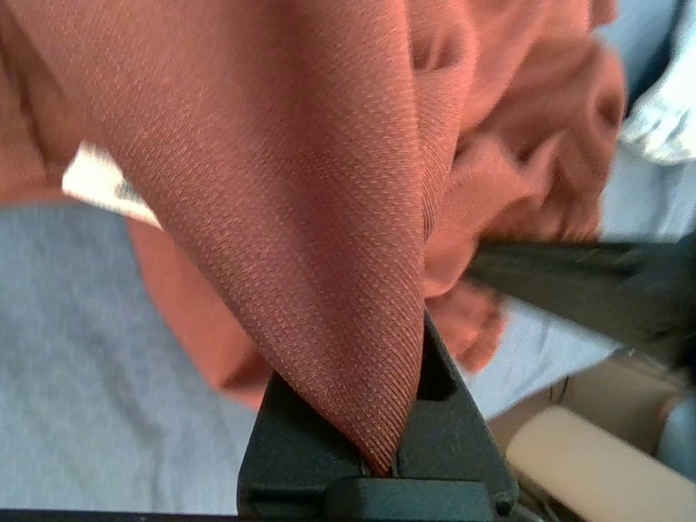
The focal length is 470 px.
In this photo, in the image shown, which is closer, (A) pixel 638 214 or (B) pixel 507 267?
(B) pixel 507 267

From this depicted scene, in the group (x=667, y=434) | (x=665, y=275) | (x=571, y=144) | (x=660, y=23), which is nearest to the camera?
(x=665, y=275)

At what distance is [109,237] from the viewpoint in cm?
15.6

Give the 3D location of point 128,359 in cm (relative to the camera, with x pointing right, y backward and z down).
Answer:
(-8.3, -17.0, 3.7)

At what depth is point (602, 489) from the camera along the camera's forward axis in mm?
1069

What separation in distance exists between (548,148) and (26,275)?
0.671 ft

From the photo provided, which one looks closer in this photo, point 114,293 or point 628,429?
point 114,293

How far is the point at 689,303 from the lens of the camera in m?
0.130

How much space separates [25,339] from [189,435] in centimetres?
7.7

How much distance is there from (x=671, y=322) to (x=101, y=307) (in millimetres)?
178

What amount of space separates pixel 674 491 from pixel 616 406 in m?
0.319

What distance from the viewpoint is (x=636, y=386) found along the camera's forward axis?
1.278 meters

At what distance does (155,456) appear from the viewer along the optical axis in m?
0.188

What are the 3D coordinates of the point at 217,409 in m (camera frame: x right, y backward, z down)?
(-0.056, -0.198, 0.064)

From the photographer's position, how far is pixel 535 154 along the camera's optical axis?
20.5cm

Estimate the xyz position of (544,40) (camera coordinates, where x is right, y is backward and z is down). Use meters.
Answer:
(0.081, -0.204, -0.092)

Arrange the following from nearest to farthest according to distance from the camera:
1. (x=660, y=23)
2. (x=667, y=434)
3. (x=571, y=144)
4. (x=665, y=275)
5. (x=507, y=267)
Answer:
1. (x=665, y=275)
2. (x=507, y=267)
3. (x=571, y=144)
4. (x=660, y=23)
5. (x=667, y=434)

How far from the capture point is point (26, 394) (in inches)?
6.05

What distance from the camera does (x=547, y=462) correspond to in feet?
3.833

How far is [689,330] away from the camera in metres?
0.135

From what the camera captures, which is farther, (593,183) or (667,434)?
(667,434)

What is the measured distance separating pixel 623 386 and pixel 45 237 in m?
1.464

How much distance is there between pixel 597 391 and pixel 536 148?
54.23 inches
